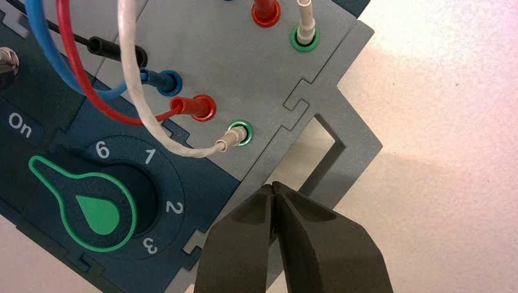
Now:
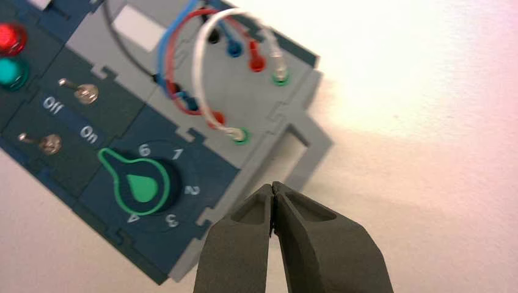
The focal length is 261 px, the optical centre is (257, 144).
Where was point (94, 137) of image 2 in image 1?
[27, 129]
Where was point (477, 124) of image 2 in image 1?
out of view
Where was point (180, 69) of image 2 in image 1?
[141, 22]
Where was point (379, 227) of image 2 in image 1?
[413, 225]
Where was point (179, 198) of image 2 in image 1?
[158, 217]
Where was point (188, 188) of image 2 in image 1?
[168, 204]
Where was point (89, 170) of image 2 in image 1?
[29, 176]
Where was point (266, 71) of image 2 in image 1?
[281, 25]
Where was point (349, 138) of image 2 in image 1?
[386, 113]
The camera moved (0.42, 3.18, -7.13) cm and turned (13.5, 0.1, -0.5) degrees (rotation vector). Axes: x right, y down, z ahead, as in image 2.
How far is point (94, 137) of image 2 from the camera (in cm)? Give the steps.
Match in image 1: (27, 129)
Lens distortion: small
Without the rotation = (27, 129) rotated by (-13.5, -0.1, 0.5) degrees = (23, 189)
Shift in x = 23 - 94 = -71 px
Pixels from centre = 23 - 257 = -234 px
Depth = (focal length * move right - pixels from centre * move ahead) / shift = (261 * 0.42 - (-234) * (-7.13)) / (-71) = (109.62 - 1668.42) / (-71) = -1558.8 / (-71) = 22.0 cm
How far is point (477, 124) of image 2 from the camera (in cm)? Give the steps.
Match in image 1: out of view, so can't triangulate
Depth ~ 26.5 cm
